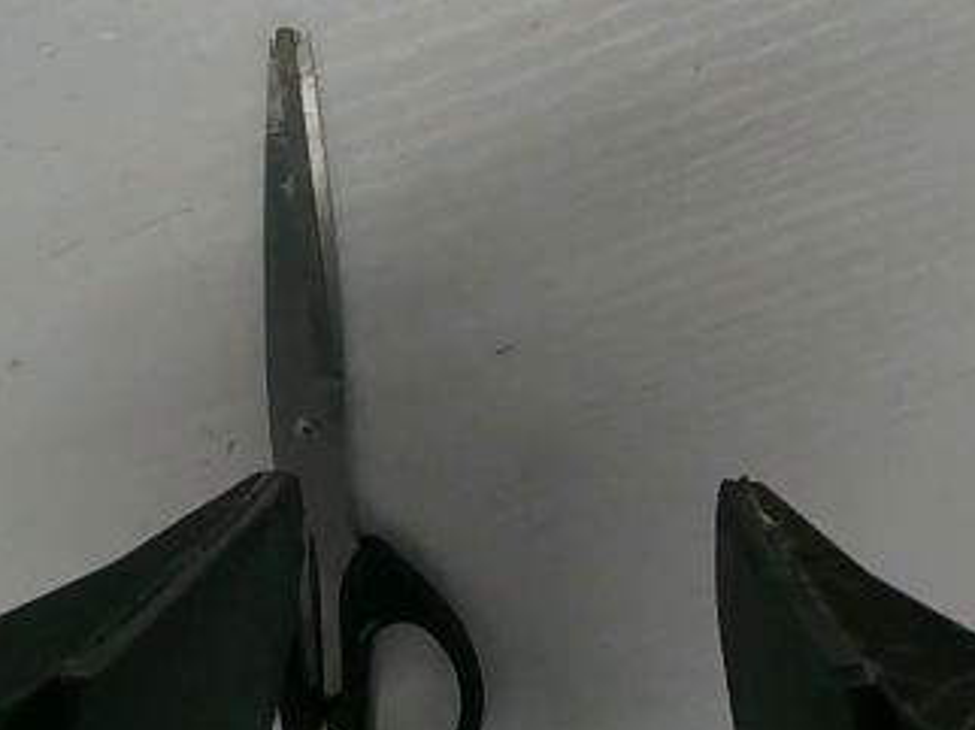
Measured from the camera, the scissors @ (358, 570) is 23 centimetres away.
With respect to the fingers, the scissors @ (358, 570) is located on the left.
